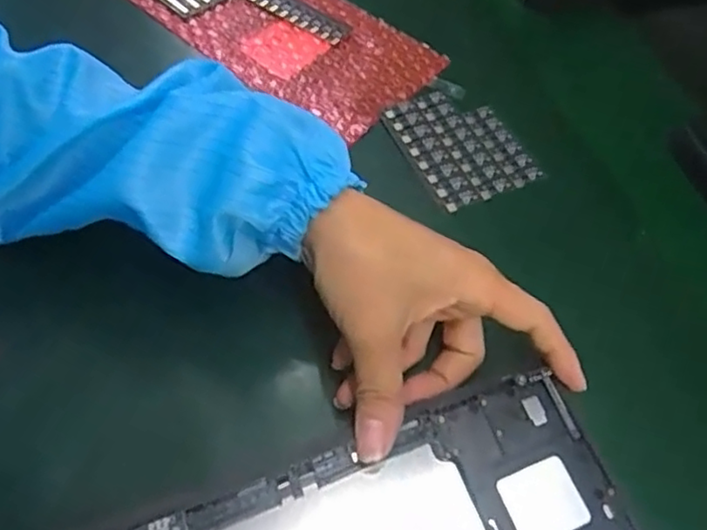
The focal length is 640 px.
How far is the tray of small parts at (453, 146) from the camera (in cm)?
43.1
